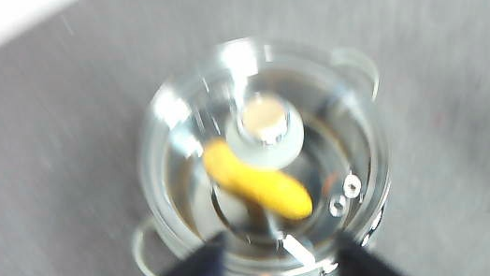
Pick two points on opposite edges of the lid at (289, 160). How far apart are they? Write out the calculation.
Real size: about 23.2 cm
Endpoints: (143, 143), (388, 173)
Size in the image = sqrt((388 - 143)^2 + (173 - 143)^2) = 247 px
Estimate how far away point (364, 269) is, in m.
0.100
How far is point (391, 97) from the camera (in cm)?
58.3
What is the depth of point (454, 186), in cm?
53.1
